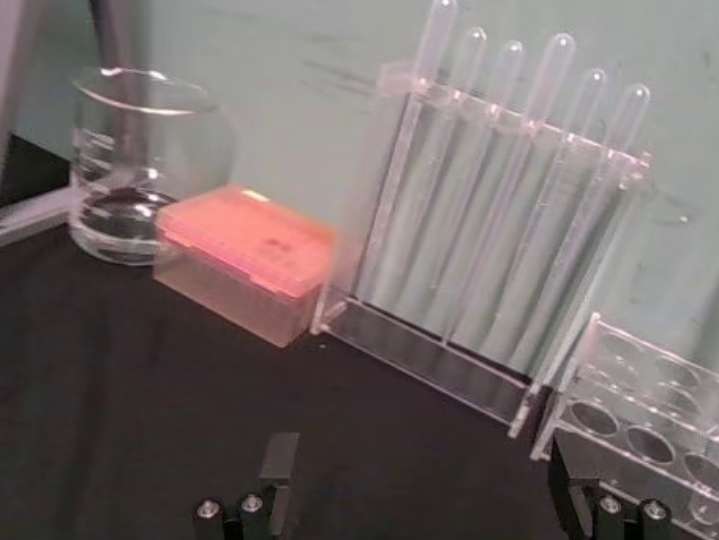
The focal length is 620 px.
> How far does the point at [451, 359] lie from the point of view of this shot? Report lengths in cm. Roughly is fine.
45
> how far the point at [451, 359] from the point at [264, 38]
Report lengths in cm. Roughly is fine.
27
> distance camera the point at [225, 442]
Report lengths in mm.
332
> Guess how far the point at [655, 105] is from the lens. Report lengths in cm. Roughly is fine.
35
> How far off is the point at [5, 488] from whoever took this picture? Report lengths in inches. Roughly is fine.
11
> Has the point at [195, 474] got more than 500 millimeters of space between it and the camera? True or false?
False
